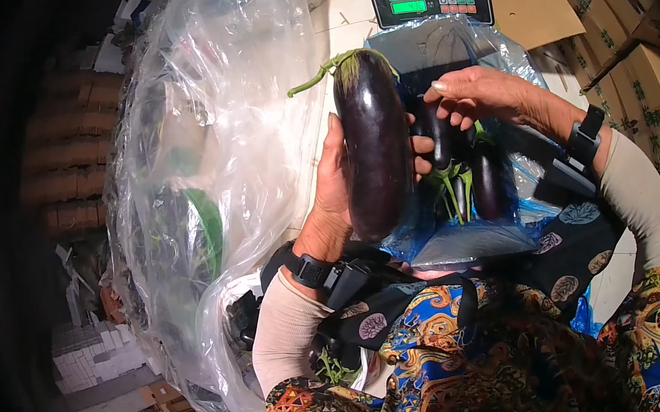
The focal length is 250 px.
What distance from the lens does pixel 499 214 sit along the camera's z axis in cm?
38.6

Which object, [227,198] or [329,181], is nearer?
[329,181]

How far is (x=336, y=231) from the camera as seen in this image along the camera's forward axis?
0.287 m

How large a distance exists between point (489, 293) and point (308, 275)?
281 mm

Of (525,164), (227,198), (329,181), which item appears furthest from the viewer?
(227,198)

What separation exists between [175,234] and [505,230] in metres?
0.995

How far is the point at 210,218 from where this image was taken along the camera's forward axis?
0.765m

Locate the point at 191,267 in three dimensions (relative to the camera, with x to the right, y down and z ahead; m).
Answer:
(-0.484, 0.207, 0.735)

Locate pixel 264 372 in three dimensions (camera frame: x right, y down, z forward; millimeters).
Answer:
(-85, 207, 247)

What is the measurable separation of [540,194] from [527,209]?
0.104 ft

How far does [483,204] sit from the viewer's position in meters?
0.407

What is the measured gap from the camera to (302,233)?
28.1 centimetres

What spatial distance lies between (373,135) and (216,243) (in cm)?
72.5

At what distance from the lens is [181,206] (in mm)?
781

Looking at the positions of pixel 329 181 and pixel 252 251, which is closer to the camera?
pixel 329 181

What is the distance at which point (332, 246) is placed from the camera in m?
0.289

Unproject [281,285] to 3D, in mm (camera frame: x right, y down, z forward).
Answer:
(-59, 96, 283)

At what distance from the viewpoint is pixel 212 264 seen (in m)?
0.761

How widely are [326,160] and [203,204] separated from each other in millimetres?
683

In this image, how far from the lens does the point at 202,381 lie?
103.1 cm

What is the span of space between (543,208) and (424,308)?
0.254 meters

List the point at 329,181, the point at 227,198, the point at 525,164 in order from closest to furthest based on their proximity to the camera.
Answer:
the point at 329,181 → the point at 525,164 → the point at 227,198
